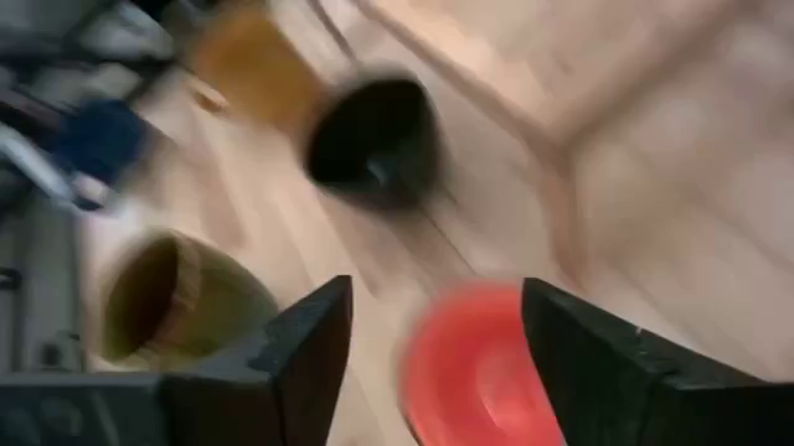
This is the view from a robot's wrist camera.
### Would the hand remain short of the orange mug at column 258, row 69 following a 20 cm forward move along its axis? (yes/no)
yes

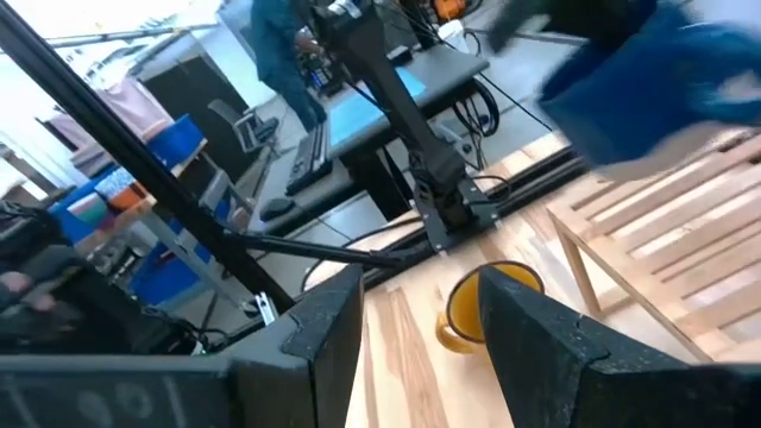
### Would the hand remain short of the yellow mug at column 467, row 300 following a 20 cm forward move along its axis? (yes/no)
yes

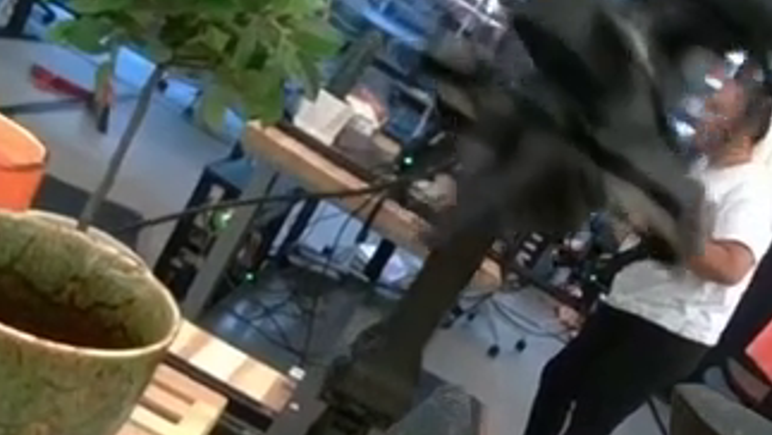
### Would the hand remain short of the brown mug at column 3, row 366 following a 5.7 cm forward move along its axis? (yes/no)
yes

